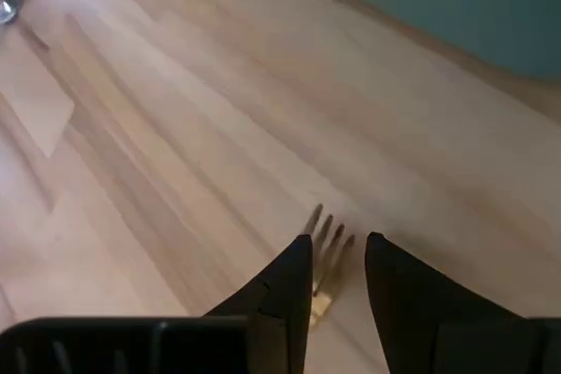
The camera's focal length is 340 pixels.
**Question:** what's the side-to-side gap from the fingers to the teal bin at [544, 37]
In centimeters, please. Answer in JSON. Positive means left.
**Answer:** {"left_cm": -5.7}

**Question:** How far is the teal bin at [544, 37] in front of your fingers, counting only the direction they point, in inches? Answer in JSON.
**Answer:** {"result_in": 0.4}

